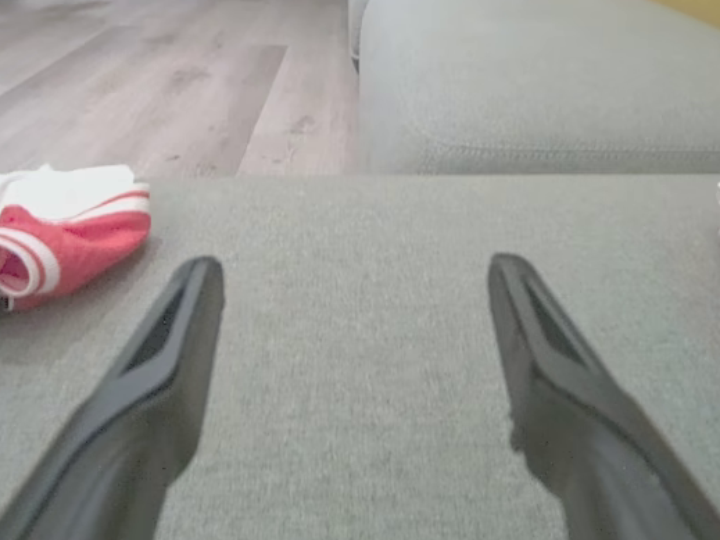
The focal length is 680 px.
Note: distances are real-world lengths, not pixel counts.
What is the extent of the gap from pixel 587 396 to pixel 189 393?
4.7 cm

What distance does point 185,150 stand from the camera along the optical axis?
1.484m

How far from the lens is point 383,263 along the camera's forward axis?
33.5 centimetres

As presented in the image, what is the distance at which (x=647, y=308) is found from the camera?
301 mm

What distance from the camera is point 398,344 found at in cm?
27.8

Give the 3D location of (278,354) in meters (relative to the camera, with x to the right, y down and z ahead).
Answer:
(-0.033, 0.033, 0.273)

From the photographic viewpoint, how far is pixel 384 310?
29.8 centimetres

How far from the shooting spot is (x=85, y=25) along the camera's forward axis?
2576 millimetres

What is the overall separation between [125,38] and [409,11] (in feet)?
5.499

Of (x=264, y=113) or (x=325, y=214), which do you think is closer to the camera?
(x=325, y=214)

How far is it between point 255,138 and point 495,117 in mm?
992

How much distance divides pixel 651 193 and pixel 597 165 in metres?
0.211

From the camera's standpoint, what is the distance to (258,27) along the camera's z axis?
2630 millimetres

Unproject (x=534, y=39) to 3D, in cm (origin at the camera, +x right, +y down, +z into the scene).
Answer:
(22.0, -29.0, 83.4)

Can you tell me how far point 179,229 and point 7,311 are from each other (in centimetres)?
10.0

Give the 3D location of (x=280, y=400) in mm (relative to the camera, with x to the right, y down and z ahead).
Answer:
(-29, 48, 252)

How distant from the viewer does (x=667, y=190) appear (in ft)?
1.394

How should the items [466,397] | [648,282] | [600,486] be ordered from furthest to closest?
[648,282] > [466,397] > [600,486]

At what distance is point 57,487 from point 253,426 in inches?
7.04

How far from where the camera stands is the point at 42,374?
26.4 cm

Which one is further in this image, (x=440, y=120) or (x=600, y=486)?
(x=440, y=120)

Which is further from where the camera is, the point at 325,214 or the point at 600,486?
the point at 325,214

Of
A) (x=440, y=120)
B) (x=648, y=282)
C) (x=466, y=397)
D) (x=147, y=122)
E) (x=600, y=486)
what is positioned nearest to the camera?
(x=600, y=486)
